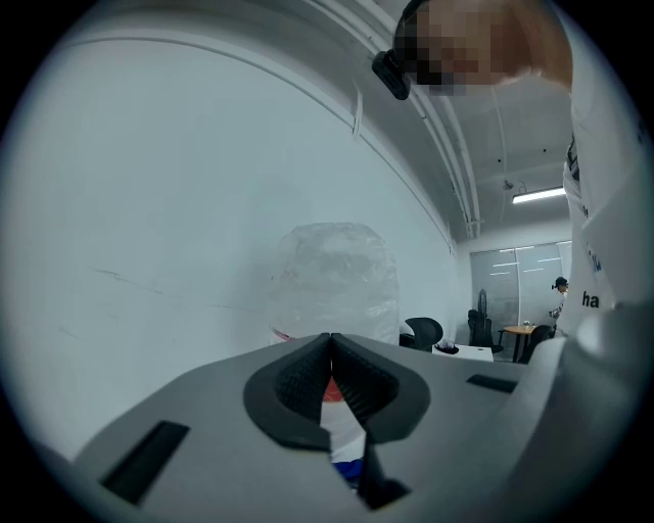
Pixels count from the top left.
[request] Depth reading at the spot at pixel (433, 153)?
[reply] 143.2 centimeters
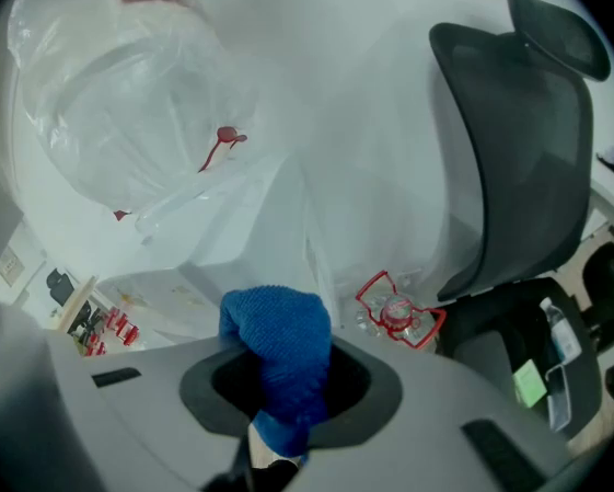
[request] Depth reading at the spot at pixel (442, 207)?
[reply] 31.6 centimeters
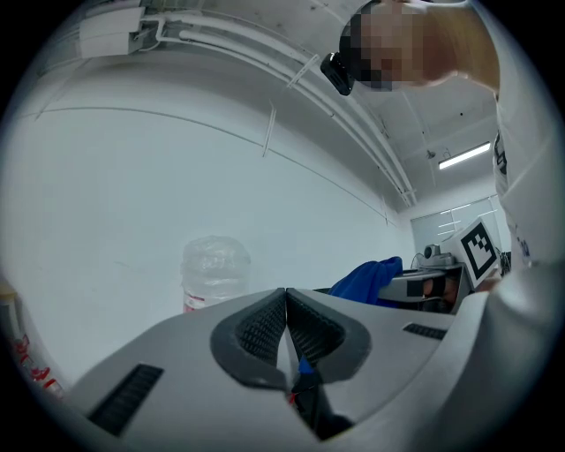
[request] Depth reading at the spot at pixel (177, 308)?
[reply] 43.0 centimeters
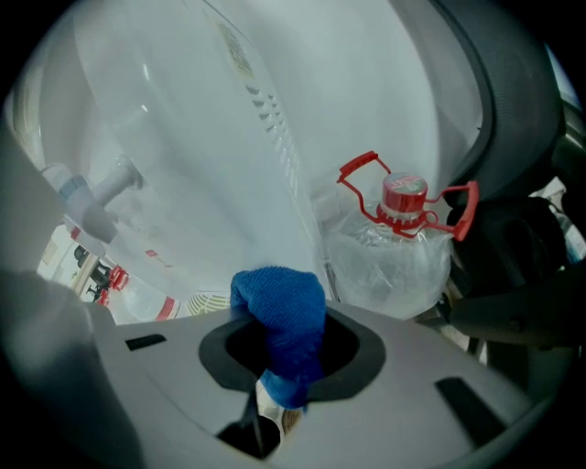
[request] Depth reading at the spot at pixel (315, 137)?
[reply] 23.3 centimeters
